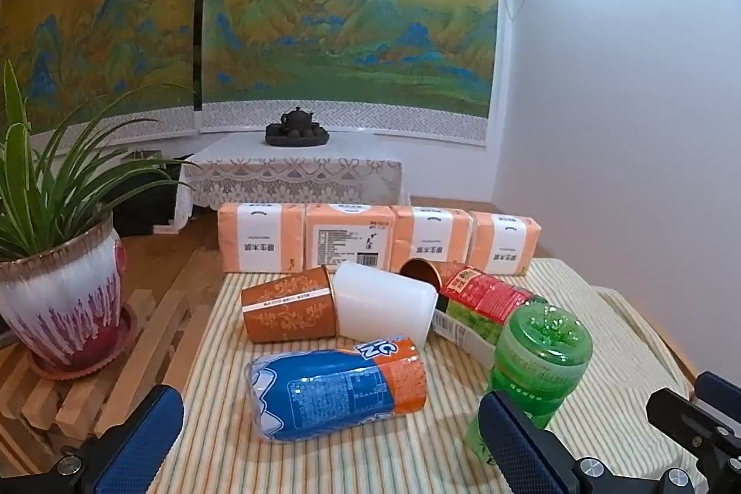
1. Suppose the wrist-camera picture is spun 180 degrees. Of the potted plant or the blue-and-orange bottle at x=339, y=392, which ends up closer to the image's top?
the blue-and-orange bottle
2. If I crop a thin strip at a time from the right side, which of the potted plant or the orange patterned cup at x=287, y=303 stays in the picture longer?
the potted plant
3. Treating the image as a 2D array with row 0 at the bottom, is the potted plant in a lower-numbered row than the blue-and-orange bottle at x=339, y=392?
no
4. A curtain drawn across the picture starting from the left side would cover which first, the white plastic cup at x=384, y=305 or the potted plant?
the potted plant
